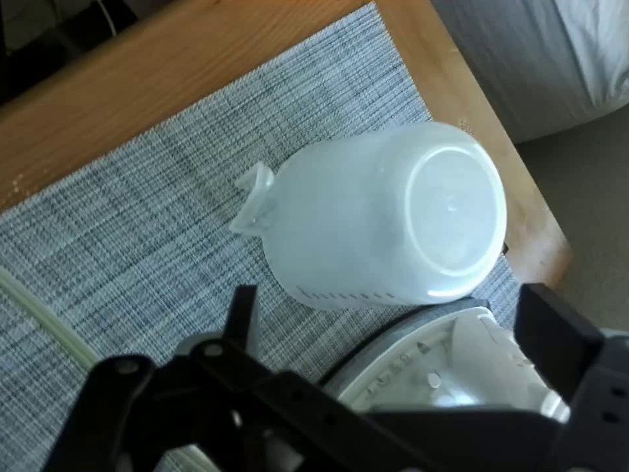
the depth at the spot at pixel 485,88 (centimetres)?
~75.4 centimetres
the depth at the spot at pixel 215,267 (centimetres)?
~32.1 centimetres
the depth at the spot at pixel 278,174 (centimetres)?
~33.7 centimetres
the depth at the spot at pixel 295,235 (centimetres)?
~30.9 centimetres
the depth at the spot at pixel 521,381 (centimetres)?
~31.2 centimetres
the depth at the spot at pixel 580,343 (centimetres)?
~12.8 centimetres
